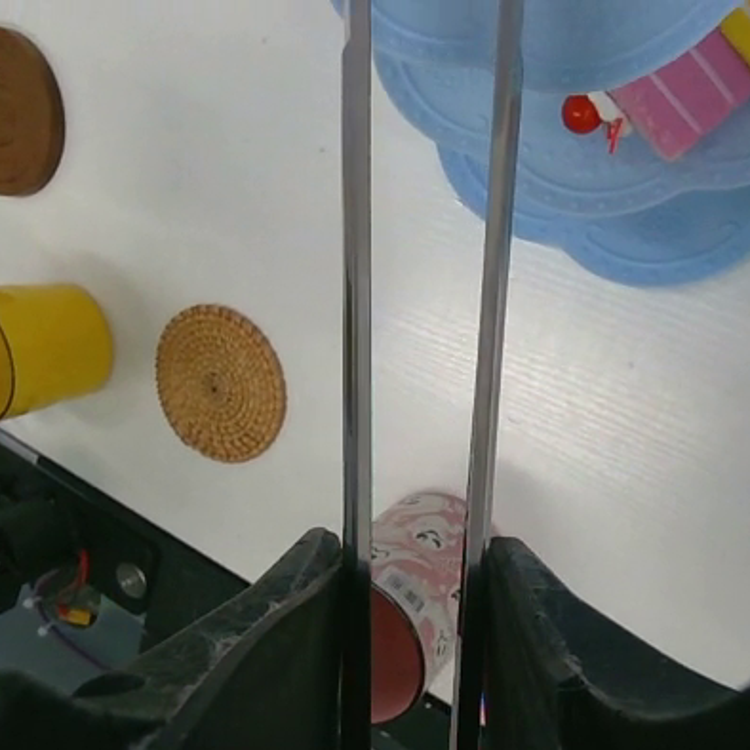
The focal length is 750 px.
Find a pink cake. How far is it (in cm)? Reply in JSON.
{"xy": [674, 105], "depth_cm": 22.6}
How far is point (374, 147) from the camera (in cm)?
41.1
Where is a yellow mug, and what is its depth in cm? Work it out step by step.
Location: (10, 351)
Edge pixels: (15, 285), (23, 413)
Apparent span = sqrt((23 - 15)**2 + (413 - 285)**2) = 128 px
True span ~ 8.4 cm
Distance from the camera = focal length * true span / apparent span = 750 * 8.4 / 128 = 49.2 cm
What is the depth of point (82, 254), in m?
0.524
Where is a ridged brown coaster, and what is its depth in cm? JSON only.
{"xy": [2, 105], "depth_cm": 50.8}
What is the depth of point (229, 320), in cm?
48.2
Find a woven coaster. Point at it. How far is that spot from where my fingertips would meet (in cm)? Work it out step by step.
Where the fingertips would meet: pixel (414, 544), depth ~ 14.9 cm
Woven coaster: pixel (223, 391), depth ~ 49.8 cm
Ahead = object depth - fingertip depth = 49.8 - 14.9 = 34.9 cm
Right of the fingertips ~ -13.3 cm
Down from the fingertips ~ -5.9 cm
Total distance = sqrt(ahead**2 + right**2 + down**2) = sqrt(34.9**2 + (-13.3)**2 + (-5.9)**2) = 37.8 cm
